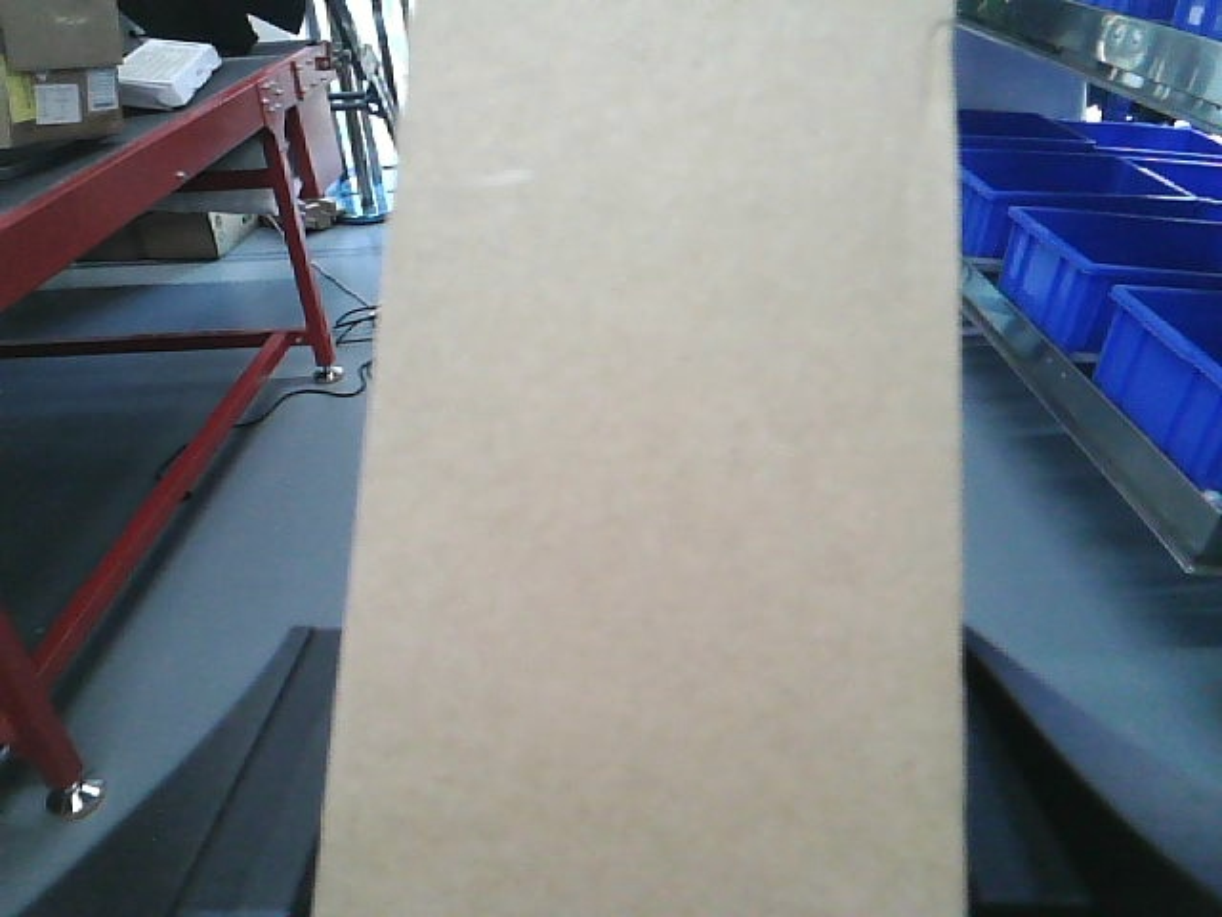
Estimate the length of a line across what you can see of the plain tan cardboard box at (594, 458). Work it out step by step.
Physical span ≈ 4.8 cm
Opposite edges: (363, 458), (959, 458)
Span in pixels = 959 - 363 = 596 px
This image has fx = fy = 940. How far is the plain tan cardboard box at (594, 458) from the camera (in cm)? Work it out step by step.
Distance = focal length × physical span / span in pixels = 940 × 4.8 / 596 = 7.6 cm
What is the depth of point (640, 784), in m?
0.073
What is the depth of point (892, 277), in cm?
7.8
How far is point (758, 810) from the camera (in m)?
0.072
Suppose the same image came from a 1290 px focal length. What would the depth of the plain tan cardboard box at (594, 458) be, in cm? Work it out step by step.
Distance = focal length × physical span / span in pixels = 1290 × 4.8 / 596 = 10.4 cm
